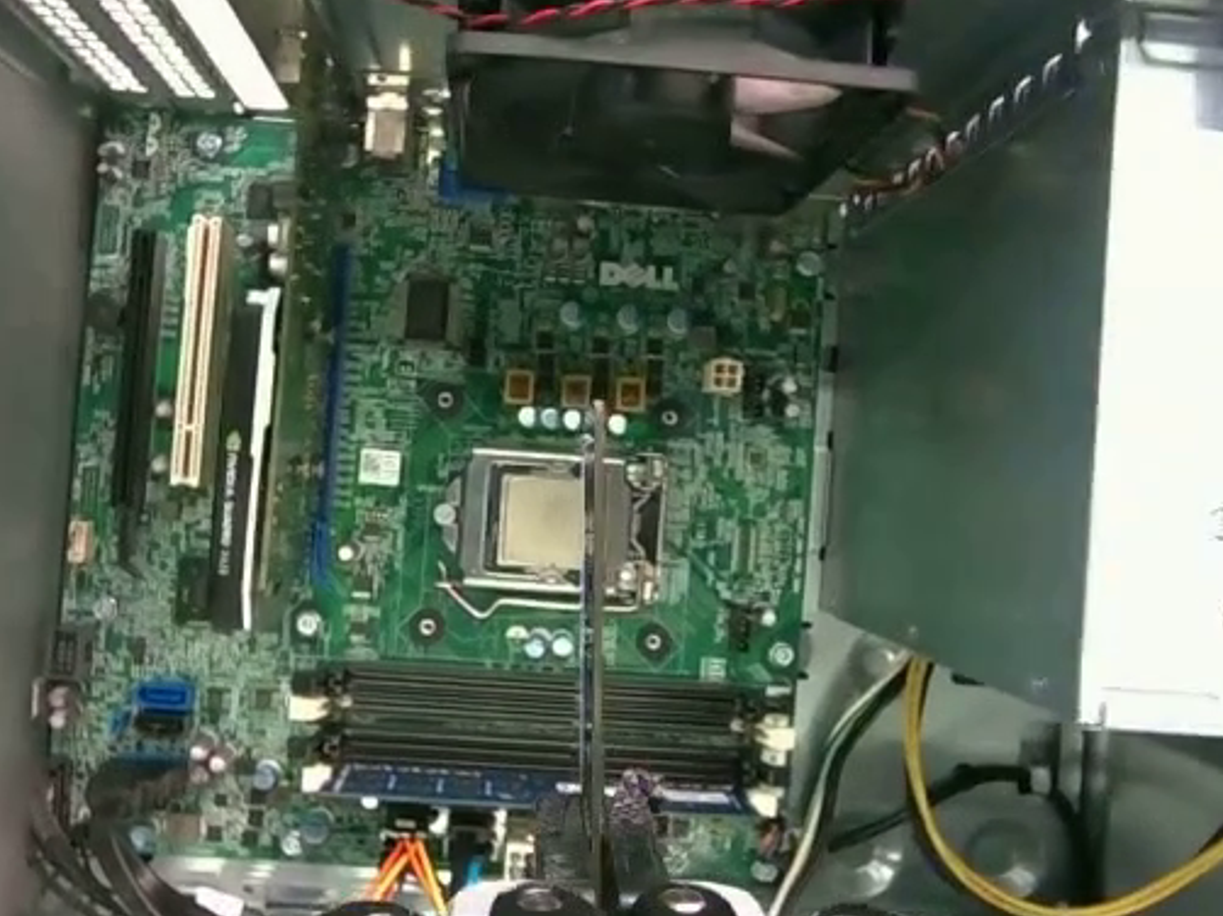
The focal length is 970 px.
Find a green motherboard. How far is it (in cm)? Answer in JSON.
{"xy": [349, 359], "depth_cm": 32.1}
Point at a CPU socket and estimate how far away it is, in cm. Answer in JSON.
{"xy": [517, 542], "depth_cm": 31.7}
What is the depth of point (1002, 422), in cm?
22.2
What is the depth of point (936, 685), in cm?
33.8
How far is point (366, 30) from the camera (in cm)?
25.5
